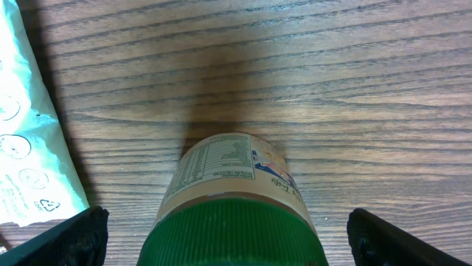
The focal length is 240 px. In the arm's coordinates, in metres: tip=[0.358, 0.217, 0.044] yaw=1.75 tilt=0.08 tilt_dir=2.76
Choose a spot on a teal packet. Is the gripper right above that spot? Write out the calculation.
Teal packet: at (26, 140)
Where the gripper would land: (230, 161)
Error right in the picture ≈ -0.094 m
Error up in the picture ≈ 0.023 m
Picture right, in the arm's axes = (cos(yaw), sin(yaw)) = (cos(1.75), sin(1.75)) = (-0.178, 0.984)
Picture up, in the arm's axes = (-sin(yaw), cos(yaw)) = (-0.984, -0.178)
Move = error right * picture right + error up * picture up = -0.094 * (-0.178, 0.984) + 0.023 * (-0.984, -0.178) = (-0.006, -0.097) m
Goal = tip + move = (0.358, 0.217) + (-0.006, -0.097) = (0.352, 0.120) m
Length of the move = sqrt((-0.006)^2 + (-0.097)^2) = 0.097 m
Lined up (within 0.02 m)? 0.097 >= 0.02, so no
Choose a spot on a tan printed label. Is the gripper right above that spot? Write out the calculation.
Tan printed label: at (229, 174)
Where the gripper would land: (230, 161)
Error right in the picture ≈ -0.001 m
Error up in the picture ≈ 0.022 m (measured in the arm's xy plane; from this camera angle, the point appears below the landing spot)
Picture right, in the arm's axes = (cos(yaw), sin(yaw)) = (cos(1.75), sin(1.75)) = (-0.178, 0.984)
Picture up, in the arm's axes = (-sin(yaw), cos(yaw)) = (-0.984, -0.178)
Move = error right * picture right + error up * picture up = -0.001 * (-0.178, 0.984) + 0.022 * (-0.984, -0.178) = (-0.021, -0.005) m
Goal = tip + move = (0.358, 0.217) + (-0.021, -0.005) = (0.337, 0.212) m
Length of the move = sqrt((-0.021)^2 + (-0.005)^2) = 0.022 m
Lined up (within 0.02 m)? 0.022 >= 0.02, so no
